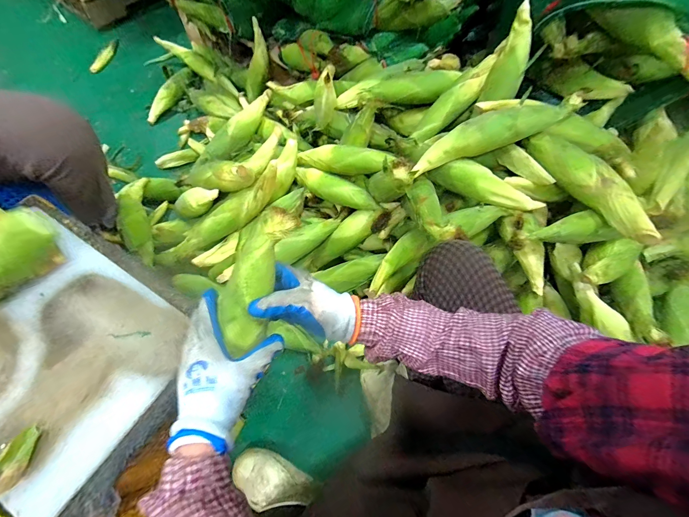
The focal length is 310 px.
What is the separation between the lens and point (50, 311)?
54.1 centimetres

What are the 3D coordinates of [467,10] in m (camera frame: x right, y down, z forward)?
(0.418, -0.847, 1.059)

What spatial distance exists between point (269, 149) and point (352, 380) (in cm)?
62.9

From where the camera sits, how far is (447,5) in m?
0.804

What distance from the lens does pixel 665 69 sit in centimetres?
66.1

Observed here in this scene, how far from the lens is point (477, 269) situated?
50.5 centimetres

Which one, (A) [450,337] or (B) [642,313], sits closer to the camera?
(A) [450,337]

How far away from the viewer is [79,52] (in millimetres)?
1427

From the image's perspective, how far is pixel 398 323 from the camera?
1.316ft

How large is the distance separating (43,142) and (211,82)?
2.732 feet

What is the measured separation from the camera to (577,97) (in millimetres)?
651

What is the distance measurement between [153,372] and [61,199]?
0.508 metres

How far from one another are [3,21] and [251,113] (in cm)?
162.4

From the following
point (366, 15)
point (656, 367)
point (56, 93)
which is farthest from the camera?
point (56, 93)

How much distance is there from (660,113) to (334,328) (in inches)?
36.37

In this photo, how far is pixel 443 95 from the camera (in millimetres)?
739

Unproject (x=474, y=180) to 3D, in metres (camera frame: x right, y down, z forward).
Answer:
(0.270, -0.162, 0.645)

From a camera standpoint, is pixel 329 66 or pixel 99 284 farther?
pixel 329 66

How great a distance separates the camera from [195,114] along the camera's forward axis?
124.3cm

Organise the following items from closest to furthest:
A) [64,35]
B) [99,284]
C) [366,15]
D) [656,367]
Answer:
[656,367] < [99,284] < [366,15] < [64,35]

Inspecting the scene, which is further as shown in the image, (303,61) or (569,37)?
(303,61)

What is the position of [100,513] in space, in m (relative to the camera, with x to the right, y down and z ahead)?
(-0.349, 0.364, 0.443)

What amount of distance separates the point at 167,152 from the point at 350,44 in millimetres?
758
